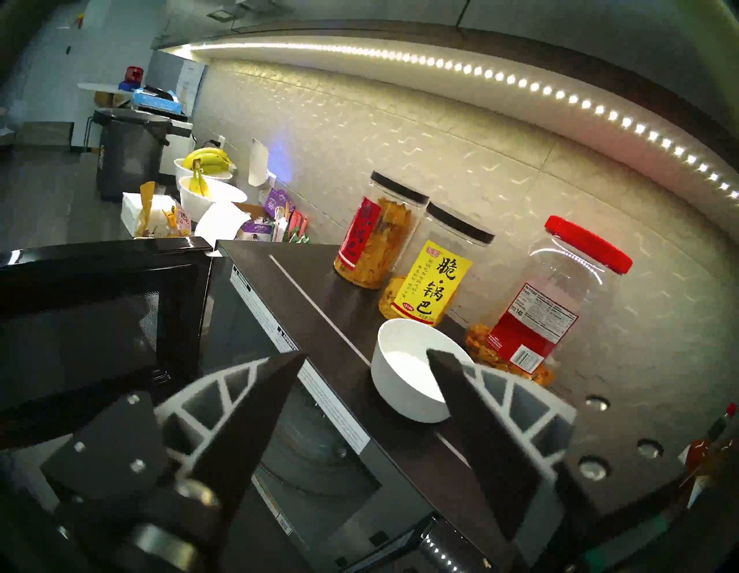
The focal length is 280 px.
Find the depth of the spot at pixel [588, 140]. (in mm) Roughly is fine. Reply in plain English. About 351 millimetres from the camera.
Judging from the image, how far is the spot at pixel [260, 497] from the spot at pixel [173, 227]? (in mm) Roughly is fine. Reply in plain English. That's roughly 765 millimetres.
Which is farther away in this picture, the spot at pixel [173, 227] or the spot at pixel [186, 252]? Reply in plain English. Farther: the spot at pixel [173, 227]
